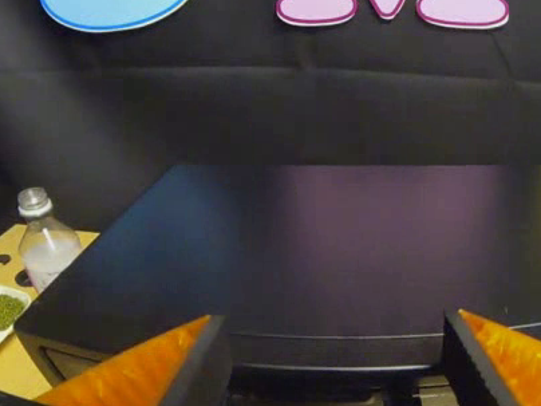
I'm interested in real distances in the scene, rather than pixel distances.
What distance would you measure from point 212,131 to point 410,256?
48.7 centimetres

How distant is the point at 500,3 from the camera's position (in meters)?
0.53

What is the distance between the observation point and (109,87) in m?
0.62

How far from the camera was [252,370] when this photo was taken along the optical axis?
0.16 meters

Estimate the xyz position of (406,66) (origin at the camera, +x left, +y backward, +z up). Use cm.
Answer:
(-19.5, -58.4, 22.6)

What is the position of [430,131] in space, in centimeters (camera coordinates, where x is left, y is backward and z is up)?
(-24.2, -62.6, 12.1)

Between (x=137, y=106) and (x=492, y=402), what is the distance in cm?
64.5

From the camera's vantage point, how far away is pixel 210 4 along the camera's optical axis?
22.17 inches

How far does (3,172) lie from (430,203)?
714 millimetres

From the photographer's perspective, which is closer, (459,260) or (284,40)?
(459,260)

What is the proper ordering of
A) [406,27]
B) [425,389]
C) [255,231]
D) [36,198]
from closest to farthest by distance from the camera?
[425,389]
[255,231]
[36,198]
[406,27]

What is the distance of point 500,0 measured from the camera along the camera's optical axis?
525 millimetres

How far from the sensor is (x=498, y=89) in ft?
1.93

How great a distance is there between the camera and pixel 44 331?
0.17 meters

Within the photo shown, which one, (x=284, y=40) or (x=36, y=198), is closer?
(x=36, y=198)

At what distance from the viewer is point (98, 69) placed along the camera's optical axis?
24.06 inches

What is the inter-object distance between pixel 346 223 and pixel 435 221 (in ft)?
0.18

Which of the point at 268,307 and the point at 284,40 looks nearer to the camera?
the point at 268,307

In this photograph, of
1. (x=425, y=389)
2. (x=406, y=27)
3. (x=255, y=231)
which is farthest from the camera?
(x=406, y=27)

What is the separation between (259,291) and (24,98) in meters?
0.63

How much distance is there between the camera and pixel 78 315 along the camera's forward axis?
0.18m

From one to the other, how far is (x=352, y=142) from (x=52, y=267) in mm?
467

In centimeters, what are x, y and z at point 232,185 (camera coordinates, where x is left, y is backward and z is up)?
(2.8, -31.7, 1.4)
